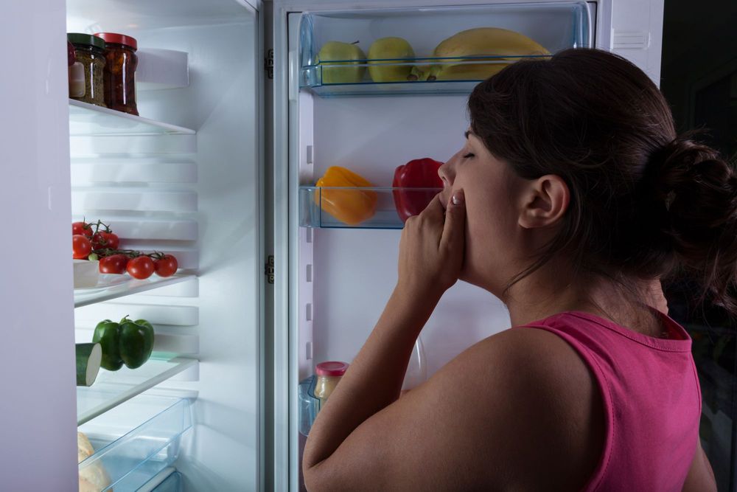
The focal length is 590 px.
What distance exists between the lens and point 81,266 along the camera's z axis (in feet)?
3.92

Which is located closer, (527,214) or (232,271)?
(527,214)

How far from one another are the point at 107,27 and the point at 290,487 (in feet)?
4.09

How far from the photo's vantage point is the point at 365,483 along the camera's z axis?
2.29 feet

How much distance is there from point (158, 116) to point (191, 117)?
0.32ft

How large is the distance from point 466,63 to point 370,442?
31.7 inches

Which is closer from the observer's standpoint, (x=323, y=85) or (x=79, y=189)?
(x=323, y=85)

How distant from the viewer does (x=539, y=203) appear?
71 cm

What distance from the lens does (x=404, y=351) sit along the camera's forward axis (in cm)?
87

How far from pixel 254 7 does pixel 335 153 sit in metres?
0.39

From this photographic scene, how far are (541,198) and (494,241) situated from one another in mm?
92

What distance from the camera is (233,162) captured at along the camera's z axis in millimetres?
1473

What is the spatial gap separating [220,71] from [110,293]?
0.61 m

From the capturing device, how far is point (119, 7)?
1.38 m

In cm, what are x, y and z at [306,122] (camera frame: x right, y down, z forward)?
(-15, -29, 141)

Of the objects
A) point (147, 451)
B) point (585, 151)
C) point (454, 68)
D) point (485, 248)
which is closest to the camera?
point (585, 151)

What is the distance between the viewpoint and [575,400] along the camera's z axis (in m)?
0.58

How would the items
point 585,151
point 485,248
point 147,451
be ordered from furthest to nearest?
point 147,451, point 485,248, point 585,151

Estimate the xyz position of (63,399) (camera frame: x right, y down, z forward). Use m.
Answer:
(-0.43, 0.22, 0.83)

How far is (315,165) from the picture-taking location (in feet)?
4.76

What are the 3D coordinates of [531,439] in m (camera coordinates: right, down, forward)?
(0.16, 0.19, 0.58)

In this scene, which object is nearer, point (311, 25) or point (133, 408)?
point (311, 25)

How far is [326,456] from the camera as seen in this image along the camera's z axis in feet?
2.62
